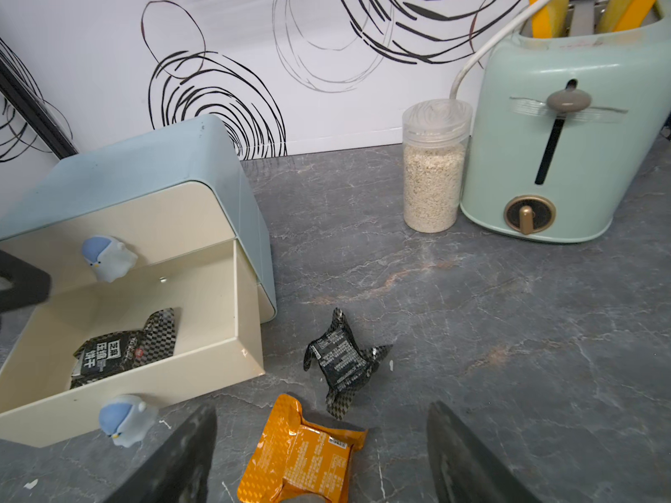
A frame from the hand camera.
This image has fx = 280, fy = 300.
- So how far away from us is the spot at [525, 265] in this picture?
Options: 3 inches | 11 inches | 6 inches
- 11 inches
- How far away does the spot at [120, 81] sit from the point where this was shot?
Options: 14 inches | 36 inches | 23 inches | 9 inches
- 23 inches
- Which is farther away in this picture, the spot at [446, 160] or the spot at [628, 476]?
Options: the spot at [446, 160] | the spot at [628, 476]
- the spot at [446, 160]
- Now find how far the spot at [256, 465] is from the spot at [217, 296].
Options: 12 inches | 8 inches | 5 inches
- 5 inches
